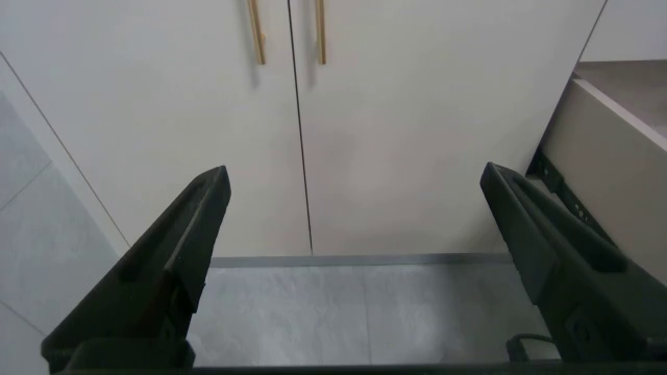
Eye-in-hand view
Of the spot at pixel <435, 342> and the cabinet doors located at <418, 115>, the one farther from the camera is the spot at pixel <435, 342>.
